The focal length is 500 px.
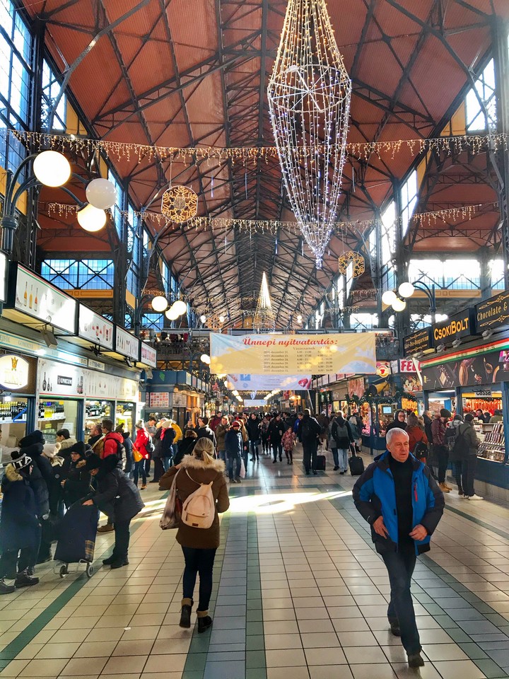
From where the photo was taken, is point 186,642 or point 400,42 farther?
point 400,42

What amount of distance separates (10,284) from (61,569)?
3.65 metres

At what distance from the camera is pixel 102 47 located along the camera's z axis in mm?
12672

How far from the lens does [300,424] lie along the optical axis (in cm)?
1675

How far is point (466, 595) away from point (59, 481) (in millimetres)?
4697

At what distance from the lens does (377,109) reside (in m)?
16.8

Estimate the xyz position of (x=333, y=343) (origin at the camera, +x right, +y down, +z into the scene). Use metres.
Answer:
(1.70, 0.08, 10.71)

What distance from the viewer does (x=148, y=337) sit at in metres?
19.1

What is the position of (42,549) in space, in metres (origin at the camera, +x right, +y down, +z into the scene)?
(-2.53, 2.51, 5.93)

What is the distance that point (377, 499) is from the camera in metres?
3.60

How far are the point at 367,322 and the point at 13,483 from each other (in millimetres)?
29090

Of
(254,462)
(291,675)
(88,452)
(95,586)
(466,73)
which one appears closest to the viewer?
(291,675)

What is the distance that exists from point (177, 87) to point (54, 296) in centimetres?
929

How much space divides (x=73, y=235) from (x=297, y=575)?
58.2ft

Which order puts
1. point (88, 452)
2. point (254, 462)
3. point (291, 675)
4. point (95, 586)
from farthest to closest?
point (254, 462) → point (88, 452) → point (95, 586) → point (291, 675)

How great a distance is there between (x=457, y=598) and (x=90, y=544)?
3.70m

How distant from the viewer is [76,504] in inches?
212

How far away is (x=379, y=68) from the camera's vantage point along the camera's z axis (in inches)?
601

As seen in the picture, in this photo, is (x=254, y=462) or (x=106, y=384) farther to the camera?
(x=254, y=462)

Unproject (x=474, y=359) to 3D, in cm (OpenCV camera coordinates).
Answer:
(492, 45, 1106)

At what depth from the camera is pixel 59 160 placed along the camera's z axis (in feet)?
17.1

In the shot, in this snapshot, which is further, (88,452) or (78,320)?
(78,320)

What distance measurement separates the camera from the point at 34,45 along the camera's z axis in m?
11.3
